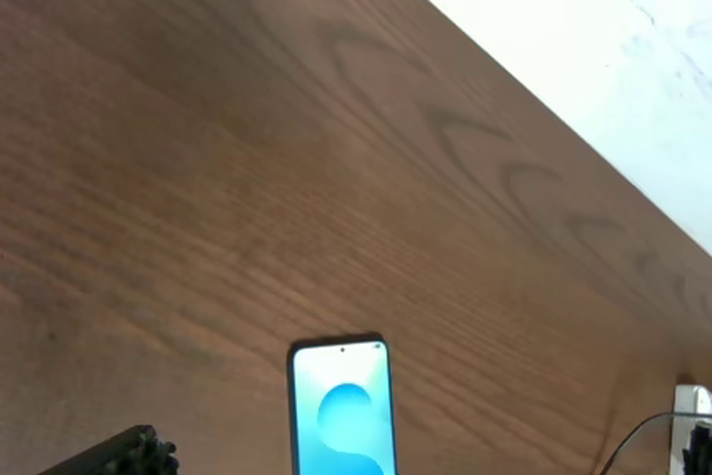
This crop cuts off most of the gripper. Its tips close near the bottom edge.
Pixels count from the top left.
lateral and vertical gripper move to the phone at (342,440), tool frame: Left by 6 cm, then down by 19 cm
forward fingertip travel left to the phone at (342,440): 20 cm
